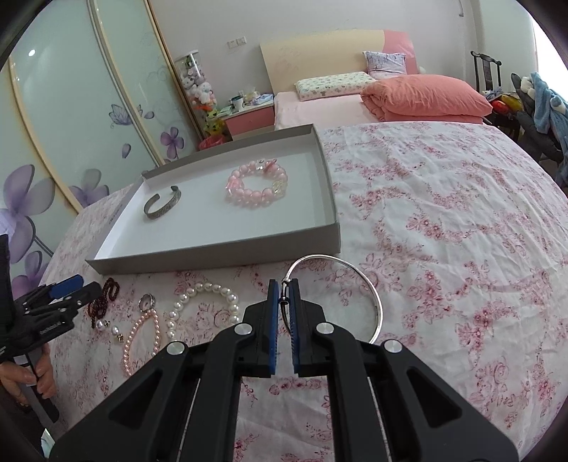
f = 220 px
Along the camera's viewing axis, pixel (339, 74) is 5.3 ft out.
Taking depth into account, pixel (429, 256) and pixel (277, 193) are 0.5 ft apart.
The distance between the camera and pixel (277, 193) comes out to 0.8 ft.
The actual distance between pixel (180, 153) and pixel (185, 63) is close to 2.9 ft.
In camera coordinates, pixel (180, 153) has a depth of 5.6 ft.
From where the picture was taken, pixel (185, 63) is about 4.7 ft away.
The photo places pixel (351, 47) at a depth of 4.6 ft.
